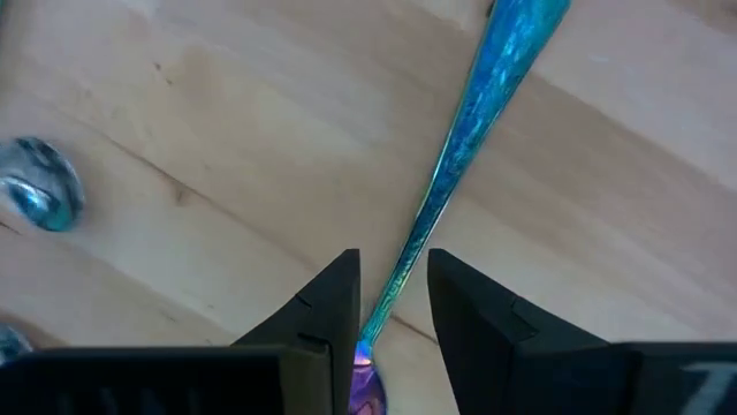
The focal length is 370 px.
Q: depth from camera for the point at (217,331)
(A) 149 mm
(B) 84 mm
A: (A)
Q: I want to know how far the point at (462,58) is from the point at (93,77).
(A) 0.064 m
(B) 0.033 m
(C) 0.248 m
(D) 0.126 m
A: (D)
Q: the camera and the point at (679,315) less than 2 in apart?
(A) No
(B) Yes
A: (A)
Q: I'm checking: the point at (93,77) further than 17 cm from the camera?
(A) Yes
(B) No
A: (B)
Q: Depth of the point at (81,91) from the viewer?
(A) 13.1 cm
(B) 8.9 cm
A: (A)
